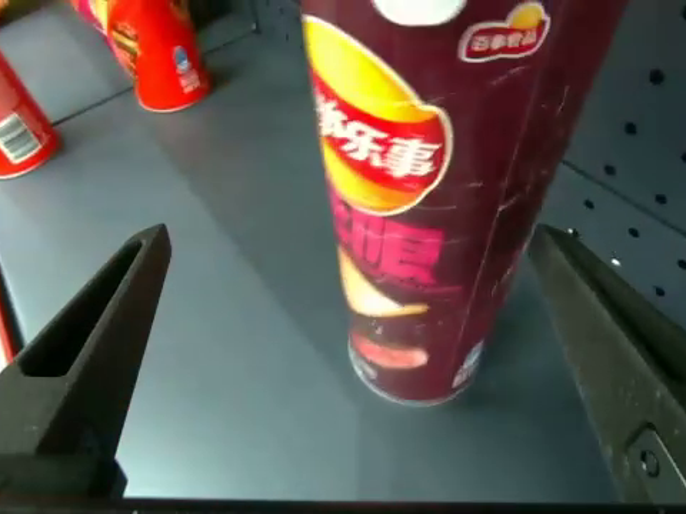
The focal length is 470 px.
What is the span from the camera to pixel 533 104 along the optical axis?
3.87 inches

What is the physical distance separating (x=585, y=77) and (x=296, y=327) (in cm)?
19.4

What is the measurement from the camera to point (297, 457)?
22.1 centimetres

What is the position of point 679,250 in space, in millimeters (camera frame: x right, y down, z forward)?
(149, -3, 221)

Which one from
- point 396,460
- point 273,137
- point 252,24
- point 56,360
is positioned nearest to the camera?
point 56,360

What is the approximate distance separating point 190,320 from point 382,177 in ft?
0.620

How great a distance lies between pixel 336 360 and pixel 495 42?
192 millimetres

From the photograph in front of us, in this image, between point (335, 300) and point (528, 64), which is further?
point (335, 300)

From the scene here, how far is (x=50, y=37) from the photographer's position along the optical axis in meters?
0.498

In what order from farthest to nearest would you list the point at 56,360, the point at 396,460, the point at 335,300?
1. the point at 335,300
2. the point at 396,460
3. the point at 56,360

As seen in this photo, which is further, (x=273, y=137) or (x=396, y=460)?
(x=273, y=137)

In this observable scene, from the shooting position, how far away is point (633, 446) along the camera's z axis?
0.089 m

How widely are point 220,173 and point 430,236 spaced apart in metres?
0.249

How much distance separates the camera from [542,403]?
0.230 meters

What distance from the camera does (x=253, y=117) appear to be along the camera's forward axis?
381 millimetres

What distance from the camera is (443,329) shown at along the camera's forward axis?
0.171m

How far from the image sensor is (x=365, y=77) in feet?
0.314

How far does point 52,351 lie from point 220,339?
0.179m

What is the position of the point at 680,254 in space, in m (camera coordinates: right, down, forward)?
(0.150, -0.001, 0.221)

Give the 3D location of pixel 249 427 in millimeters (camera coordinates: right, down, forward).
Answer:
(-46, 84, 230)

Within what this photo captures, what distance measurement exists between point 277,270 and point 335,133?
0.181 meters

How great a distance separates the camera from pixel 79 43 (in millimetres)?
485

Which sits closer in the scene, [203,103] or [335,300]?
[335,300]
